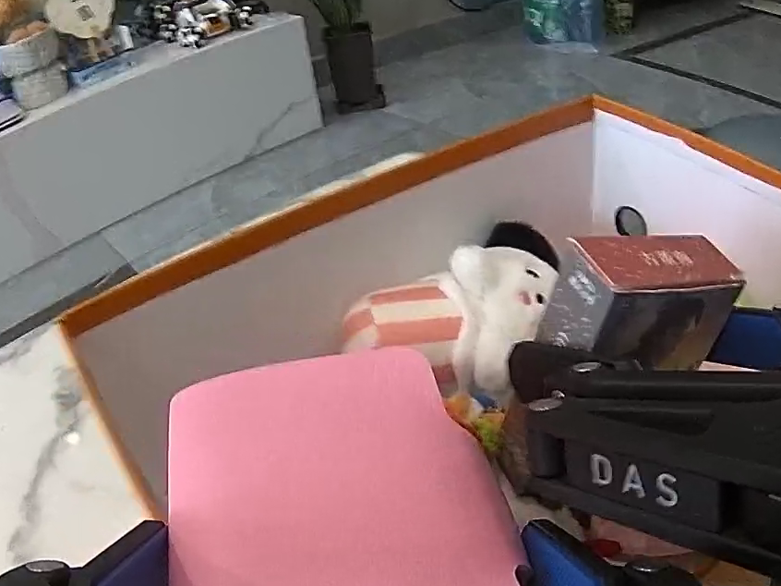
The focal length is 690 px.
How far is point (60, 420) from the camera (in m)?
0.384
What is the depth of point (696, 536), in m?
0.106
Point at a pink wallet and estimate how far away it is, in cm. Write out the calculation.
Position in the image: (345, 550)
Edges: (170, 554), (515, 527)
Apparent size = sqrt((515 - 170)**2 + (554 - 527)**2) = 346 px
Real size ~ 7.0 cm
Distance from the camera = focal length * real size / apparent size = 690 * 7.0 / 346 = 14.0 cm
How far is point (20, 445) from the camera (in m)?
0.374
